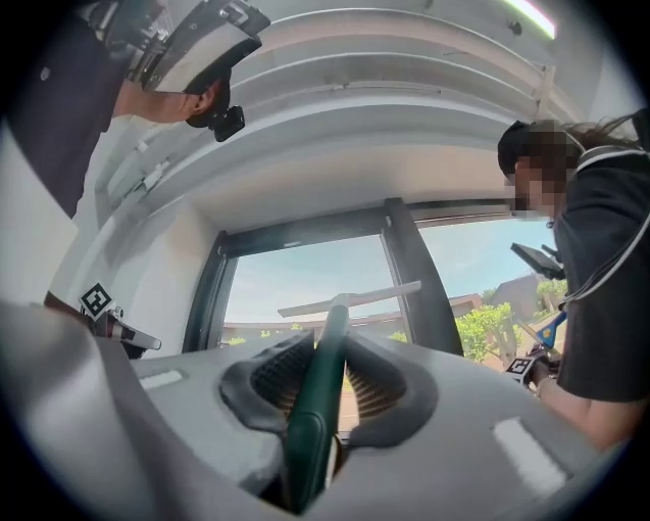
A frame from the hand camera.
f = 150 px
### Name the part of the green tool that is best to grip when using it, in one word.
Handle

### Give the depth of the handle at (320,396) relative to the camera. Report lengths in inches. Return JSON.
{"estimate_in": 2.8}

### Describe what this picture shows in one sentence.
A gripper holds a dark green tool with a pale crosspiece at its far end in front of a dark-framed window, with a person on each side and greenery visible outside.

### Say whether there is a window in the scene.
Yes, there is a window with a dark frame.

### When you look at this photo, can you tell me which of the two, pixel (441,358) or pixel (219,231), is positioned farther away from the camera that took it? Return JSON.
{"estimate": "pixel (219,231)"}

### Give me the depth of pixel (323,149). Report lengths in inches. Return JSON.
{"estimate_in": 17.9}

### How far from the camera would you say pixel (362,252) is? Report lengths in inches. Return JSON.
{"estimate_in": 28.4}

